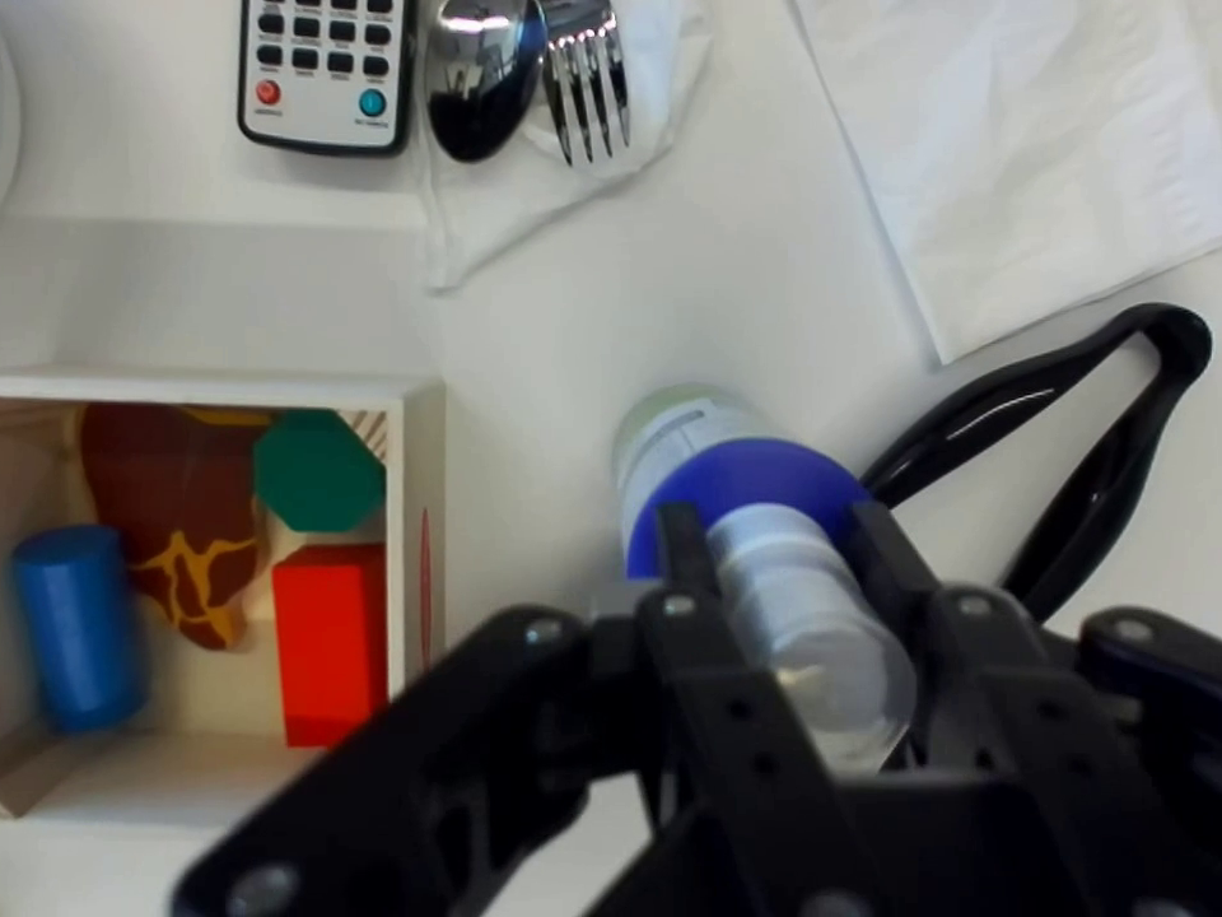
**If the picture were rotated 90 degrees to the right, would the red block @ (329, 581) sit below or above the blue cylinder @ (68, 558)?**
Below

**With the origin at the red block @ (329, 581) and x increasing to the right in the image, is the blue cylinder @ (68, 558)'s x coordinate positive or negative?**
Negative

